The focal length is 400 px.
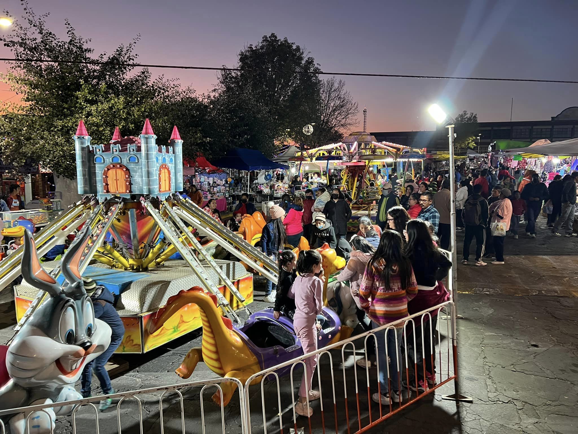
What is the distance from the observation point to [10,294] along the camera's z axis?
25.9ft

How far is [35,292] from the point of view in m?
5.55

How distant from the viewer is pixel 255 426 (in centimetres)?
353

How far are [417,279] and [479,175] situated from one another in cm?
1535

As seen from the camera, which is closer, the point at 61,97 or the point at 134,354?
the point at 134,354

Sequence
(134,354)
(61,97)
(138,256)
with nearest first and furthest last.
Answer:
(134,354)
(138,256)
(61,97)

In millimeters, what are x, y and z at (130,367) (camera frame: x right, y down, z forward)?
(-1874, 1781, 4766)

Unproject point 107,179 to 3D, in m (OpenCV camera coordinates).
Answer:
(-2.58, -0.53, 5.75)

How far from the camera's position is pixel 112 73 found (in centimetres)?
1257

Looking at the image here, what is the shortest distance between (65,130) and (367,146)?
11.2 m

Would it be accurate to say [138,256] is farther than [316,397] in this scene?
Yes

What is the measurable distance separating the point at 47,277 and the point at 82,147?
3324mm

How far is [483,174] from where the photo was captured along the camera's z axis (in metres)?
15.5

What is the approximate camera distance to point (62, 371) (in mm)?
2959

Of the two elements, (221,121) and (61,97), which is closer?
(61,97)

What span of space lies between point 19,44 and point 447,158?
21.9 metres

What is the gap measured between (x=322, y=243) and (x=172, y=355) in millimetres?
4237

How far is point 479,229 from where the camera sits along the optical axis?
29.3ft

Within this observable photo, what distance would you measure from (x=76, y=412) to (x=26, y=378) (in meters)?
1.03

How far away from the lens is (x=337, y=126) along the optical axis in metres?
39.6

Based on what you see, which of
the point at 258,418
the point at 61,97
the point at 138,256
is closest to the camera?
the point at 258,418

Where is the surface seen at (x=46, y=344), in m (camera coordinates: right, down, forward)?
(-1.68, 0.88, 2.80)

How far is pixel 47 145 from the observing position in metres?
10.9
